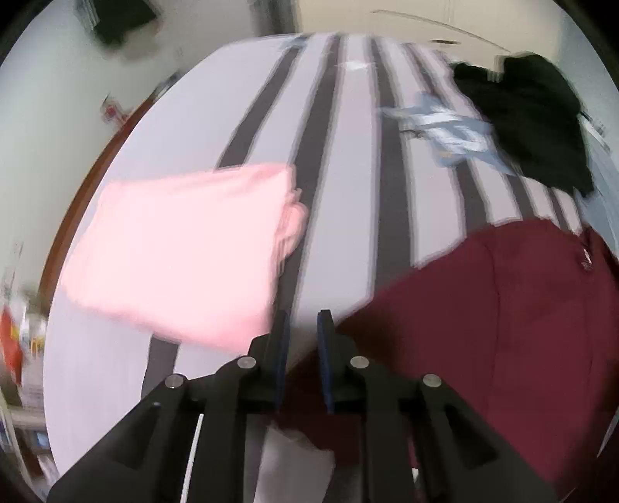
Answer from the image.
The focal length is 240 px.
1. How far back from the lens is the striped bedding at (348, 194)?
25.4 centimeters
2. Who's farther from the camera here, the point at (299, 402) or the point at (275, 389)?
The point at (299, 402)
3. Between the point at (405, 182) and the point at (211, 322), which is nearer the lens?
The point at (211, 322)
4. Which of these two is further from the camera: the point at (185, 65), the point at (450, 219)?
The point at (185, 65)
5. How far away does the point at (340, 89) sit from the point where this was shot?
35.9 centimeters
